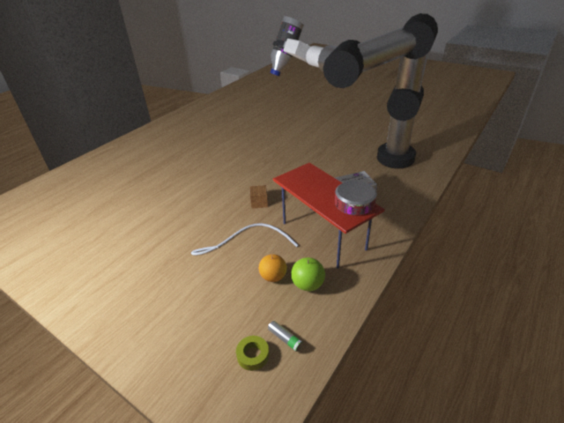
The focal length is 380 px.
Between the can at x=355, y=197 and the block at x=258, y=196, the one closer to the camera is the can.
Relative to the camera, the bottle at x=285, y=33 sits at a depth of 43.0 inches.
The estimated depth of the spot at pixel x=244, y=164 from the camera is 47.8 inches.
The camera is separated from the spot at pixel x=310, y=286 by 30.3 inches.
Comparing how far the spot at pixel x=106, y=63 and the spot at pixel x=279, y=230 are from the camera, the farther is the spot at pixel x=106, y=63.
In camera coordinates, the spot at pixel x=432, y=327 has a depth of 65.0 inches.
